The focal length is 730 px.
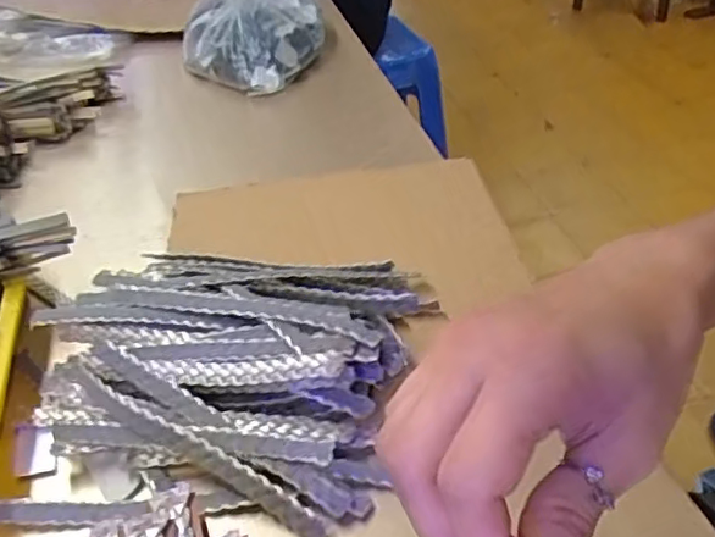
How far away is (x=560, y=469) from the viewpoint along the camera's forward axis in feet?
0.738

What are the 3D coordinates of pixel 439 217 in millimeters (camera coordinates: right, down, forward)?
(63, -39, 557)

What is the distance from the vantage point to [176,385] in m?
0.411

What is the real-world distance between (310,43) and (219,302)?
456 mm

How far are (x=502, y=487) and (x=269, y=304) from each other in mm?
245

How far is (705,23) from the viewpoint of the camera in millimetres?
2299

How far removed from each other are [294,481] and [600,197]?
1.609 metres

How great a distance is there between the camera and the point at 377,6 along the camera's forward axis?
4.427 ft

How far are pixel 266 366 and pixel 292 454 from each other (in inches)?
1.92

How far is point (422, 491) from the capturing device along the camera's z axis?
210mm

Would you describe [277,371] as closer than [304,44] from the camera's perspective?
Yes

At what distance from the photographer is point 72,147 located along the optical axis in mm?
706

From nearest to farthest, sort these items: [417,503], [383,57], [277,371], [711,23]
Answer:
[417,503] < [277,371] < [383,57] < [711,23]

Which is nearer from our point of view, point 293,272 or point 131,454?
point 131,454

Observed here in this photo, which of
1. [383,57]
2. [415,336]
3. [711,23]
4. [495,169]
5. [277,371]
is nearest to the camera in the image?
[277,371]

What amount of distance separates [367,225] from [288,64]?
280 millimetres

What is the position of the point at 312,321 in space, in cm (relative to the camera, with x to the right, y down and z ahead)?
(-2.5, 3.0, 41.5)

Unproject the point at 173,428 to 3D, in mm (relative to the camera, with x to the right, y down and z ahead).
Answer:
(-100, 87, 395)

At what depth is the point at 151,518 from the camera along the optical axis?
25.3 centimetres

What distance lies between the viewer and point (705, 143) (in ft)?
6.402

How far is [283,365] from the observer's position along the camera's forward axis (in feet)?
1.298

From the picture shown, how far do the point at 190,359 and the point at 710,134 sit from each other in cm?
190.9

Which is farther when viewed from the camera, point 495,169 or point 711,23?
point 711,23
